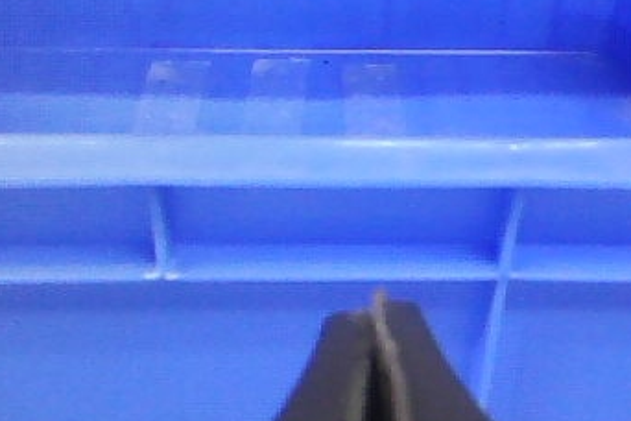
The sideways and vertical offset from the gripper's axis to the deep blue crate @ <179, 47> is 9.5 cm left and 5.6 cm down.
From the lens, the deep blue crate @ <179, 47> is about 47.7 cm away.
